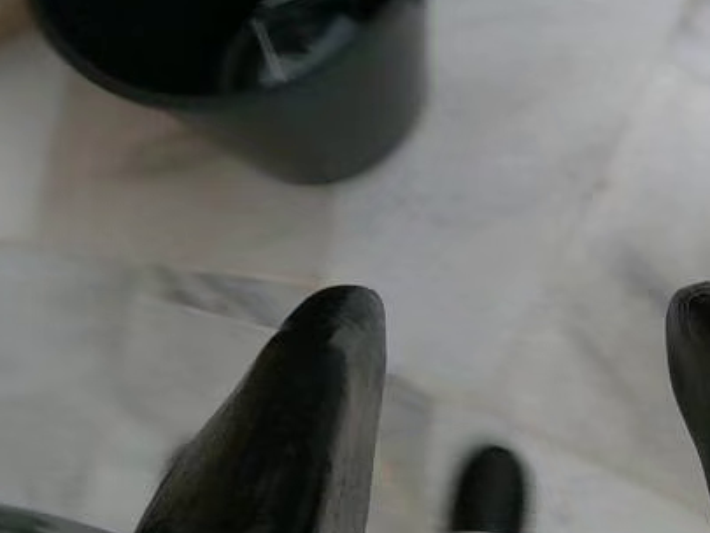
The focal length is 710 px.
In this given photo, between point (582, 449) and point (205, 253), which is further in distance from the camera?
point (205, 253)

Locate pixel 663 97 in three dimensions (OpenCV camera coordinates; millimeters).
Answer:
(302, -167, 671)

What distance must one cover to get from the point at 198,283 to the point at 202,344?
0.215 ft

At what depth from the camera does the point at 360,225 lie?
0.717m

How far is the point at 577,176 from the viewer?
677mm

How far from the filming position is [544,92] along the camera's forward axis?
693mm

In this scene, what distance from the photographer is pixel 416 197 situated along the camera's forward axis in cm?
70.6

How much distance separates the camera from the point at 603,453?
2.108 ft

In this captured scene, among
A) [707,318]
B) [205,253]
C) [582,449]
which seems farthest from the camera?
[205,253]

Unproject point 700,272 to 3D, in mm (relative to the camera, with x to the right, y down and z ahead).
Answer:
(326, 6, 646)

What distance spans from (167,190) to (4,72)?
0.883 feet

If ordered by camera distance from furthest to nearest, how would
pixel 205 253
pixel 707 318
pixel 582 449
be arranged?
pixel 205 253, pixel 582 449, pixel 707 318

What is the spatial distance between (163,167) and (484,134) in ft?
1.182

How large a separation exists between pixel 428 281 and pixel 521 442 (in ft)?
0.577

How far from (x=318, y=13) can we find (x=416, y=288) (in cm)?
30.7

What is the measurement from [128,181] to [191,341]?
20.7 centimetres

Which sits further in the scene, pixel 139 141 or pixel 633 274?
pixel 139 141

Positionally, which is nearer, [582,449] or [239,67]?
[582,449]

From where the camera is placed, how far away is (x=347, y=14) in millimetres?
737

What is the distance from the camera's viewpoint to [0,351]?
0.828 meters

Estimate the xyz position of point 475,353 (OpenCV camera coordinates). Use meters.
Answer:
(0.115, 0.083, 0.675)

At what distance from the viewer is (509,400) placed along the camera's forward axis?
2.177 feet

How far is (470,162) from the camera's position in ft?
2.292
